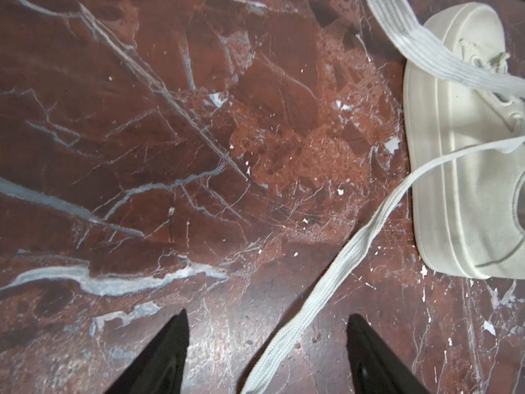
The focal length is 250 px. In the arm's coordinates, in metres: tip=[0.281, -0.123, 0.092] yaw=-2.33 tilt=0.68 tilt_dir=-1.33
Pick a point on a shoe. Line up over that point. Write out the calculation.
Shoe: at (484, 234)
Spot straight below the gripper: (213, 277)
Gap right in the image ≈ 0.207 m
Gap up in the image ≈ 0.023 m
Image right, in the arm's axes = (cos(yaw), sin(yaw)) = (cos(-2.33), sin(-2.33)) = (-0.688, -0.725)
Image up, in the arm's axes = (-sin(yaw), cos(yaw)) = (0.725, -0.688)
Move = gap right · image right + gap up · image up = 0.207 · (-0.688, -0.725) + 0.023 · (0.725, -0.688) = (-0.126, -0.166) m
Target = tip + move = (0.281, -0.123) + (-0.126, -0.166) = (0.155, -0.289) m
Distance to move = √((-0.126)² + (-0.166)²) = 0.208 m
Lined up to begin with (within 0.02 m)? 0.208 ≥ 0.02, so no
